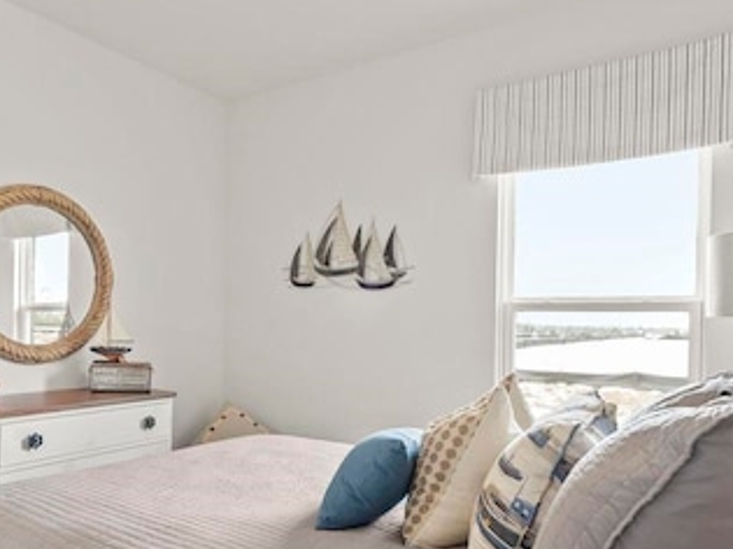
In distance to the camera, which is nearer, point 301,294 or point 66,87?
point 66,87

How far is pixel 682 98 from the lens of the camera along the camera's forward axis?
289 centimetres

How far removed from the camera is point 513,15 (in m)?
3.21

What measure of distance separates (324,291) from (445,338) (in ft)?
2.54

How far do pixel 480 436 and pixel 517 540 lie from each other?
0.97ft

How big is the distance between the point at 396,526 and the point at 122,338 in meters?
2.22

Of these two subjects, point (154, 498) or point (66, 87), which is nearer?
point (154, 498)

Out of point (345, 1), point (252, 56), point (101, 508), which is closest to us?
point (101, 508)

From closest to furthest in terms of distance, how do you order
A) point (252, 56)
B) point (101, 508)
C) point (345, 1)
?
point (101, 508) → point (345, 1) → point (252, 56)

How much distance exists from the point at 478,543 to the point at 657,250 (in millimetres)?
2201

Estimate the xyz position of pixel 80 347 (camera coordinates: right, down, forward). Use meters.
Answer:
(-1.50, 0.38, 3.14)

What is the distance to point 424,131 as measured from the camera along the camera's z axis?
348cm

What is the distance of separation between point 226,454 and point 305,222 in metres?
1.95

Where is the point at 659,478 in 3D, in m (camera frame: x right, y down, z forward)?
(0.33, 0.24, 0.78)

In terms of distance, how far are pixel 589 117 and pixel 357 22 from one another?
1150 mm

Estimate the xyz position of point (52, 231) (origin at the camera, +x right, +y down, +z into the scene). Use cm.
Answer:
(-157, -21, 303)

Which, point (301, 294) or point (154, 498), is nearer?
point (154, 498)

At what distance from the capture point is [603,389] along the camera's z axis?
9.95 feet

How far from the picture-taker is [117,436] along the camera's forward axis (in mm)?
2798

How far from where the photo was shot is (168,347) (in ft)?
12.0

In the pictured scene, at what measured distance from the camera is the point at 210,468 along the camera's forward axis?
1886mm

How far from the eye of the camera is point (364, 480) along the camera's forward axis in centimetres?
145

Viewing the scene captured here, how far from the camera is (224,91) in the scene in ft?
13.2
